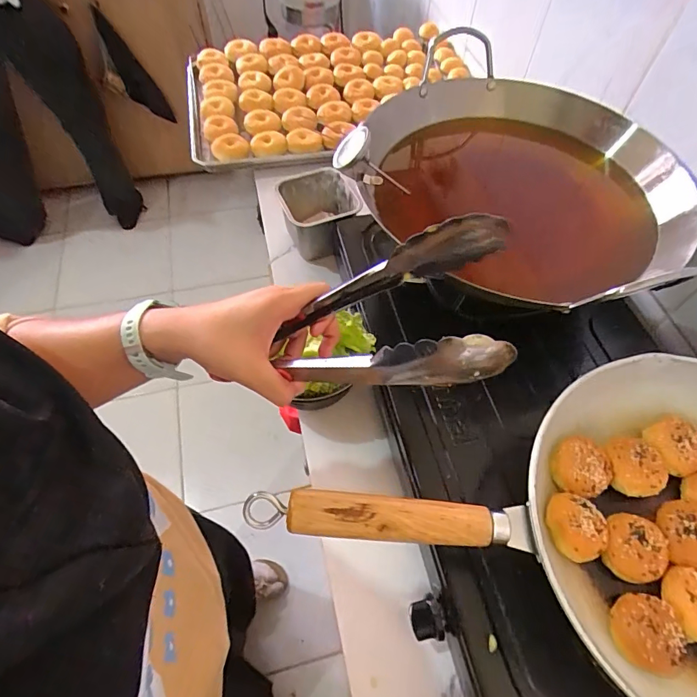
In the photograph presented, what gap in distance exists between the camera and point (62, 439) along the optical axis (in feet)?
0.694

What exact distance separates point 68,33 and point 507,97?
1.397 metres

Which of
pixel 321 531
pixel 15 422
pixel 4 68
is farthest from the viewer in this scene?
pixel 4 68

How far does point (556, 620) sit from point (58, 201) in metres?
1.910

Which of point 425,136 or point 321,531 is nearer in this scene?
point 321,531

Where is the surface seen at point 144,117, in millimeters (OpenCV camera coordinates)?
(-724, -820, 1556)

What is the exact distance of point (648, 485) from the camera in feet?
1.296

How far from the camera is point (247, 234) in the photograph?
1.783 m

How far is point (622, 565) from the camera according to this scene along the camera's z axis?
0.370 metres

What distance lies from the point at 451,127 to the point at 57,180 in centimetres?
152.4

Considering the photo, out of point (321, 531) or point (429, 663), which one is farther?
point (429, 663)

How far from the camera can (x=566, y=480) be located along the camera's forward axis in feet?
1.304

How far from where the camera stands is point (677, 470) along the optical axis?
0.410m

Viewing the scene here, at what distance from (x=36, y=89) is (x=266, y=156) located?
103.1cm

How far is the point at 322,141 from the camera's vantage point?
836 mm

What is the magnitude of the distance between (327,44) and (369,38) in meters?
0.104

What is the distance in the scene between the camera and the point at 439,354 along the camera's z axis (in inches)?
9.39

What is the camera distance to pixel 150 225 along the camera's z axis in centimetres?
174.1

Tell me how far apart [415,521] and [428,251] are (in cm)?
19.2

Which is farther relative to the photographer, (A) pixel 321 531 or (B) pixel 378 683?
(B) pixel 378 683

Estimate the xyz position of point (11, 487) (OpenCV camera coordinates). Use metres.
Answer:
(-0.142, 0.059, 0.186)

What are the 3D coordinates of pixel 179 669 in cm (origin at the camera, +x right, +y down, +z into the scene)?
(-11.0, 21.0, 28.7)

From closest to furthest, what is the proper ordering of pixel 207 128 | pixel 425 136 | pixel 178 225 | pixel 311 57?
pixel 425 136 < pixel 207 128 < pixel 311 57 < pixel 178 225
